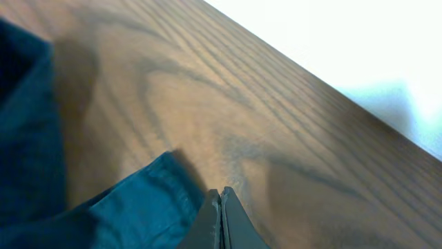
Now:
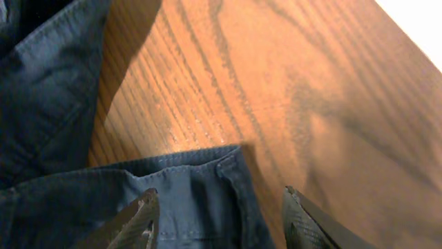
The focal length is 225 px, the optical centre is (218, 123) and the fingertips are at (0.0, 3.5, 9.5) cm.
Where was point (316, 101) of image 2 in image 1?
[244, 147]
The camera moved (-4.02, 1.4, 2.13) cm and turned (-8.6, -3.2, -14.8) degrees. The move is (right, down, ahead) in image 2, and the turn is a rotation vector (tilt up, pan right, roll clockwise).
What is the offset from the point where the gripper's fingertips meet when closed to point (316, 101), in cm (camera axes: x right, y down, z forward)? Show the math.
Same point in image 1: (244, 147)
Lens distortion: small
Without the rotation = (244, 147) rotated by (8.6, 3.2, 14.8) degrees = (254, 121)
Disparity in x = 254 - 316 = -62 px
Pixels from centre = 254 - 218 = 36 px
Depth = (focal length * move right - pixels from centre * move ahead) / disparity = (225 * (-4.02) - 36 * 2.13) / (-62) = (-904.5 - 76.68) / (-62) = -981.18 / (-62) = 15.8 cm
Right of the camera = (x - centre x) * depth / focal length = (316 - 218) * 15.8 / 225 = 6.9 cm
Down from the camera = (y - centre y) * depth / focal length = (101 - 123) * 15.8 / 225 = -1.5 cm
From the fingertips = (right, down, depth) - fingertips = (6.9, -1.5, 15.8) - (0.0, 3.5, 9.5) = (6.9, -5.0, 6.3) cm
Is that point where the fingertips would close? no
